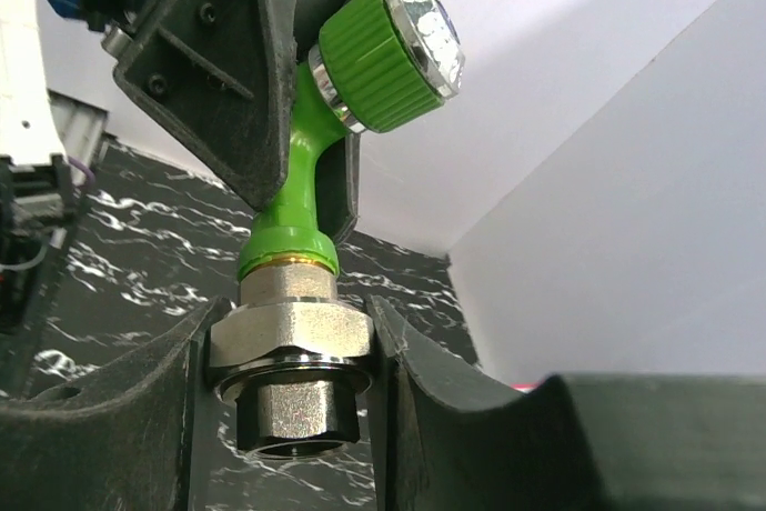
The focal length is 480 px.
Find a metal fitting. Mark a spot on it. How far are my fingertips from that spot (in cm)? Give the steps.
Where the fingertips would meet: at (295, 306), depth ≈ 14.9 cm
Metal fitting: at (291, 341), depth ≈ 10.1 cm
Forward = object depth - fingertip depth = 10.1 - 14.9 = -4.8 cm
Right of the fingertips ≈ 0.2 cm
Down from the fingertips ≈ 0.2 cm
Distance = √(forward² + right² + down²) = √((-4.8)² + 0.2² + 0.2²) = 4.8 cm
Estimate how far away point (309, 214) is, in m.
0.131
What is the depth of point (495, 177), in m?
0.931
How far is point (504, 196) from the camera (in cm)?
97.0
